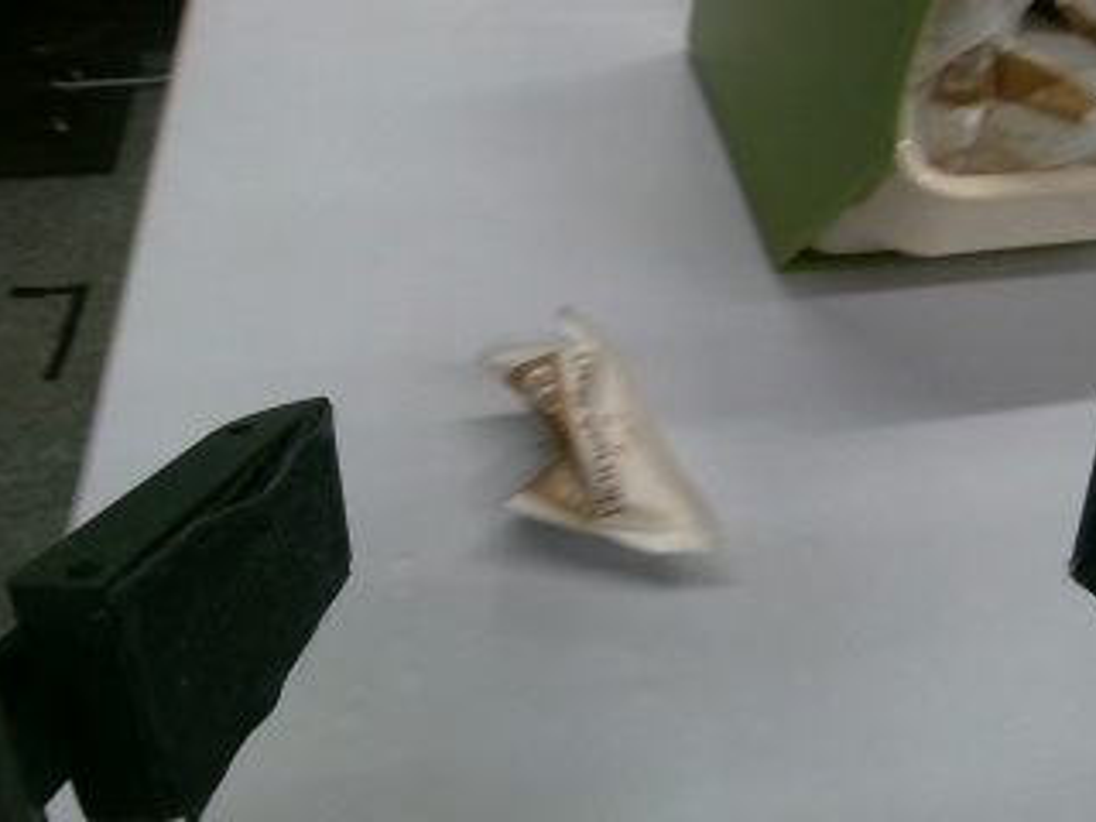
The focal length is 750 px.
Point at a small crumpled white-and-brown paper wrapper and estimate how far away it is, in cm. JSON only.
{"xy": [601, 443], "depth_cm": 16.1}
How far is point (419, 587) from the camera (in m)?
0.163
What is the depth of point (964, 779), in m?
0.151
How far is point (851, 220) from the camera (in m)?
0.177
